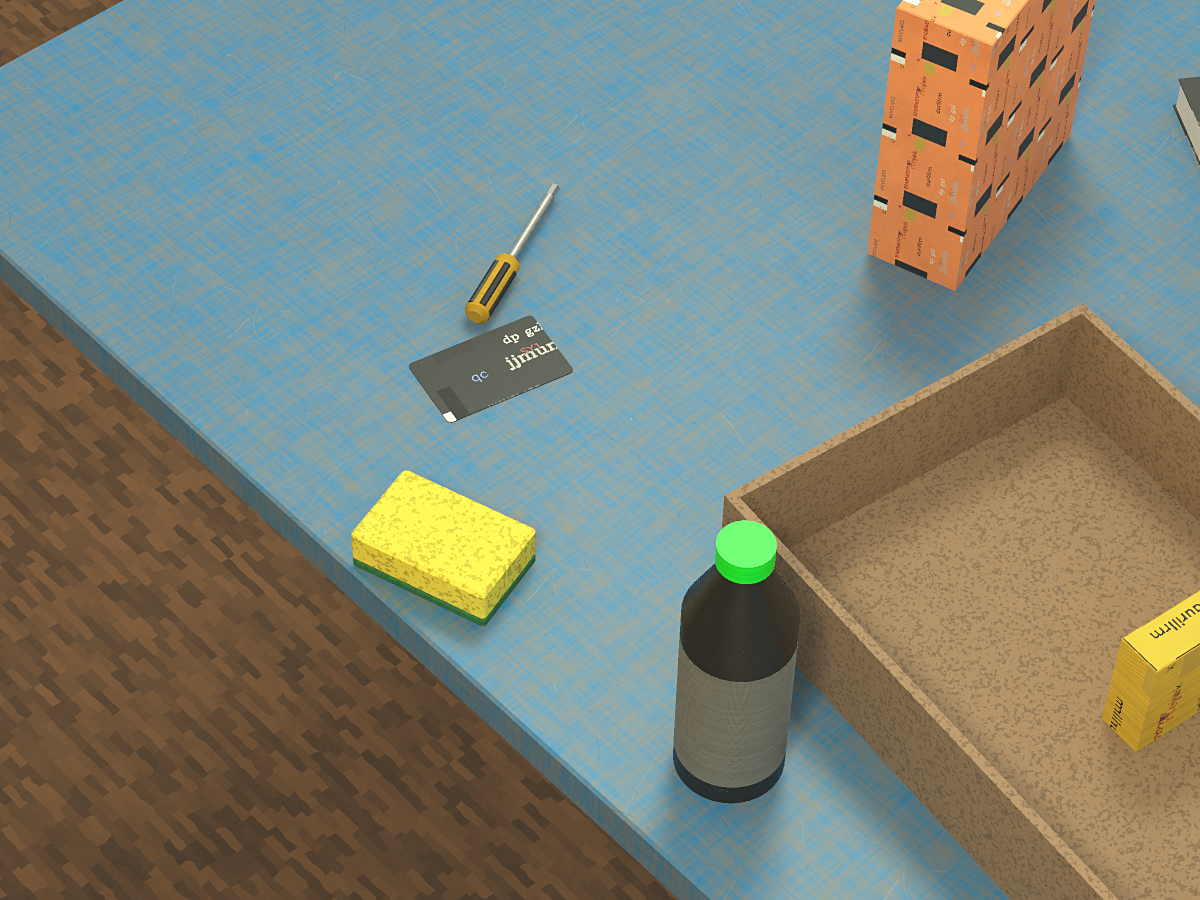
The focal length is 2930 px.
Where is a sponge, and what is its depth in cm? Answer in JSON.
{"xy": [443, 547], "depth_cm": 163.9}
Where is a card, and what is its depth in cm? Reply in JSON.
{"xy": [490, 368], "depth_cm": 176.6}
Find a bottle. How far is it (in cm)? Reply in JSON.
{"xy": [736, 670], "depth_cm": 147.5}
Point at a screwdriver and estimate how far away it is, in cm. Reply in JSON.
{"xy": [505, 267], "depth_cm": 180.0}
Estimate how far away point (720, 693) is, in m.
1.492
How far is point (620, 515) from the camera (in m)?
1.694
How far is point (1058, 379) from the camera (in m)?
1.736
